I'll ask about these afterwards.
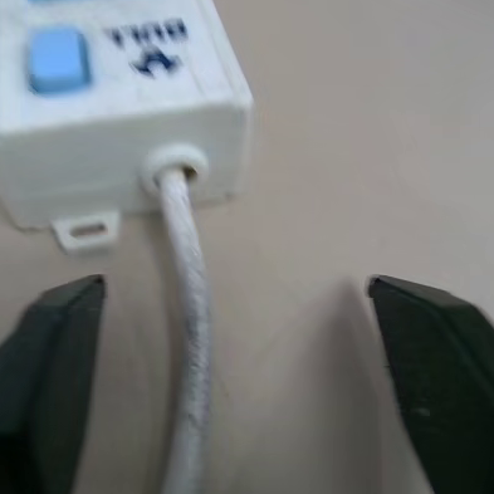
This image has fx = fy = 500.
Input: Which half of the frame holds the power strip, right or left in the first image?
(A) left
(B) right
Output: A
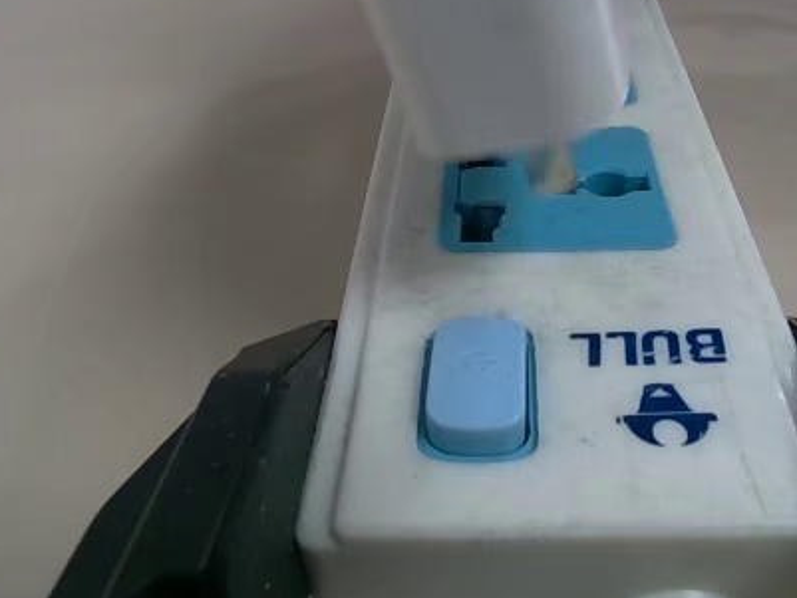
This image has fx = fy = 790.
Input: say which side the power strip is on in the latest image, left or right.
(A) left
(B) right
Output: B
